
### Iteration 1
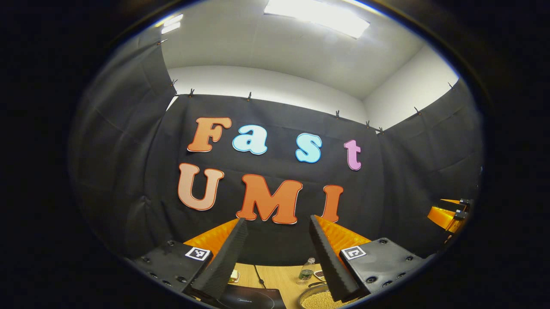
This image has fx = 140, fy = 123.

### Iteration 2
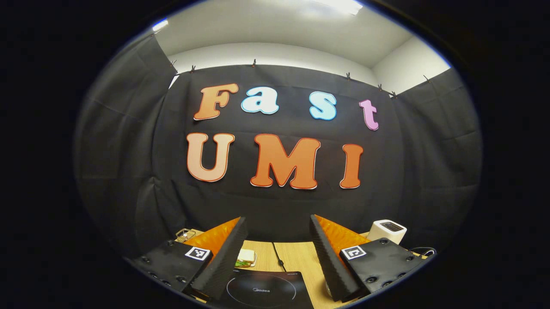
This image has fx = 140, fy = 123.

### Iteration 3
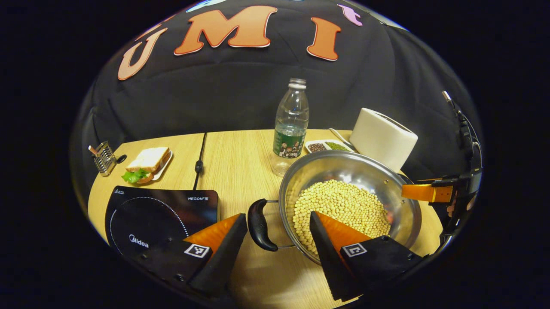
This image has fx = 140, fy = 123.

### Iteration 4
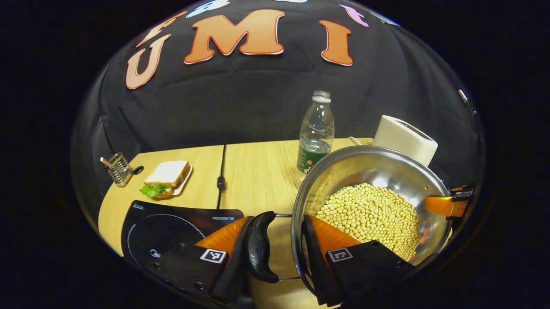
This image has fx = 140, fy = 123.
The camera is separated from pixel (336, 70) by 39 cm.
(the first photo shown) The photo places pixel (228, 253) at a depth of 8 cm.
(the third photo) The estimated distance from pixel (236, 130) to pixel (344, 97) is 52 cm.
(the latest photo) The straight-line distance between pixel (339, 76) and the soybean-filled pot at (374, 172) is 44 cm.
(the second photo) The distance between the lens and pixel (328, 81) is 85 cm.
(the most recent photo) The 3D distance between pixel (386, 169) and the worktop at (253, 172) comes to 31 cm.
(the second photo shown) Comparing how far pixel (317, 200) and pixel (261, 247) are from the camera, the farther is pixel (317, 200).
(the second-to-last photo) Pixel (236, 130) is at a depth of 55 cm.
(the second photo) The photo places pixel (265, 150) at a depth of 72 cm.
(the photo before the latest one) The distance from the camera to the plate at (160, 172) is 25 cm.
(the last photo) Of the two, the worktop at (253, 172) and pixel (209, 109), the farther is pixel (209, 109).
